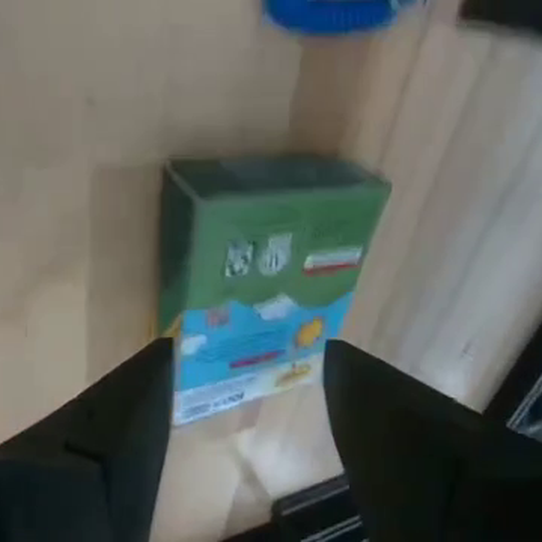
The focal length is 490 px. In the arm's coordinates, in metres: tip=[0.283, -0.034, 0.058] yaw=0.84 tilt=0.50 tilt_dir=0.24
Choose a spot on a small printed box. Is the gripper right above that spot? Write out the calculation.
Small printed box: pixel (268, 219)
Spot straight below the gripper: (181, 246)
Offset right in the picture ≈ 0.027 m
Offset up in the picture ≈ 0.006 m
Picture right, in the arm's axes = (cos(yaw), sin(yaw)) = (cos(0.84), sin(0.84)) = (0.667, 0.745)
Picture up, in the arm's axes = (-sin(yaw), cos(yaw)) = (-0.745, 0.667)
Move = offset right × picture right + offset up × picture up = 0.027 × (0.667, 0.745) + 0.006 × (-0.745, 0.667) = (0.014, 0.024) m
Target = tip + move = (0.283, -0.034) + (0.014, 0.024) = (0.297, -0.010) m
Distance to move = √(0.014² + 0.024²) = 0.028 m
Lined up (within 0.02 m)? 0.028 ≥ 0.02, so no
